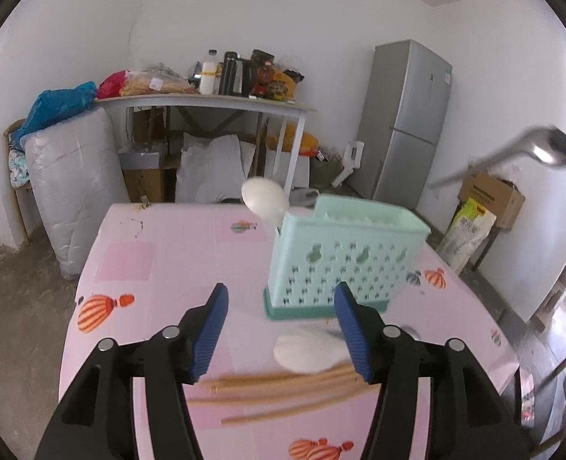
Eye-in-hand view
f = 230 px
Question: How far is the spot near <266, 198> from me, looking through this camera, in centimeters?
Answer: 24.0 cm

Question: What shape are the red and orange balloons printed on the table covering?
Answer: They are rounded, like ovals or circles.

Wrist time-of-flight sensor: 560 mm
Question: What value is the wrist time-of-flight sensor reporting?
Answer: 560 mm

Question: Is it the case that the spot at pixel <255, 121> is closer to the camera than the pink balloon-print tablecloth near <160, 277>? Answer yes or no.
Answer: no

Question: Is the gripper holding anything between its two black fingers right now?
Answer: Nothing that I can see

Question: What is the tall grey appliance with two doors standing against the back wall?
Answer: Fridge

